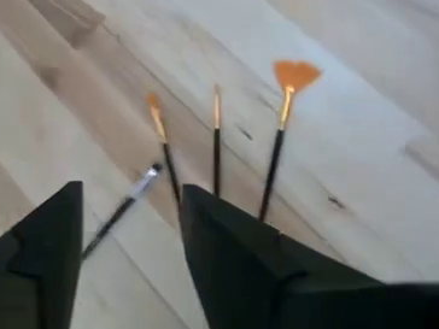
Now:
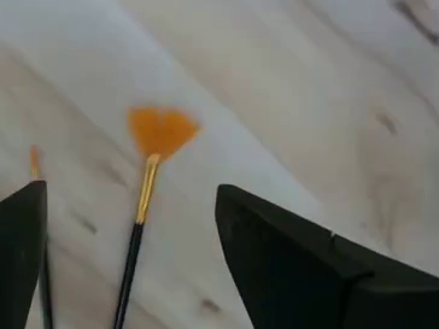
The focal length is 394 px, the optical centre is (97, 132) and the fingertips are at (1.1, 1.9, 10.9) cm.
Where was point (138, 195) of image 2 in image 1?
[280, 114]
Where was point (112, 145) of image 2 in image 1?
[263, 84]
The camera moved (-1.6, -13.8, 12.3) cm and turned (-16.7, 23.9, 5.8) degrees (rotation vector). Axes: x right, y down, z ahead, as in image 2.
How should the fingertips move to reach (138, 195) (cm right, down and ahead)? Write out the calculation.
Same point in image 1: (280, 114)
Lens distortion: small
With the camera's turn undone = (280, 114) rotated by (16.7, -23.9, -5.8) degrees = (100, -10)
Parallax in y = -10 - 195 = -205 px
Pixels from centre = -10 - 132 = -142 px
Depth = (focal length × move down - pixels from centre × move ahead) / parallax = (394 × (-13.8) - (-142) × 12.3) / (-205) = (-5437.2 - (-1746.6)) / (-205) = -3690.6 / (-205) = 18.0 cm
Right of the camera = (x - centre x) × depth / focal length = (138 - 97) × 18.0 / 394 = 1.9 cm
Down from the camera = (y - centre y) × depth / focal length = (195 - 132) × 18.0 / 394 = 2.9 cm
From the fingertips = (right, down, depth) - fingertips = (1.9, 2.9, 18.0) - (1.1, 1.9, 10.9) = (0.8, 1.0, 7.1) cm
Would closing now pinch that exact spot? no
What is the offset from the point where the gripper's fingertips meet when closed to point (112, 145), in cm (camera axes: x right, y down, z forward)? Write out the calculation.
Same point in image 1: (263, 84)
Lens distortion: small
With the camera's turn undone = (263, 84) rotated by (16.7, -23.9, -5.8) degrees = (83, -42)
Parallax in y = -42 - 145 = -187 px
Pixels from centre = -42 - 132 = -174 px
Depth = (focal length × move down - pixels from centre × move ahead) / parallax = (394 × (-13.8) - (-174) × 12.3) / (-187) = (-5437.2 - (-2140.2)) / (-187) = -3297 / (-187) = 17.6 cm
Right of the camera = (x - centre x) × depth / focal length = (112 - 97) × 17.6 / 394 = 0.7 cm
Down from the camera = (y - centre y) × depth / focal length = (145 - 132) × 17.6 / 394 = 0.6 cm
From the fingertips = (right, down, depth) - fingertips = (0.7, 0.6, 17.6) - (1.1, 1.9, 10.9) = (-0.4, -1.3, 6.7) cm
Would closing now pinch that exact spot? no
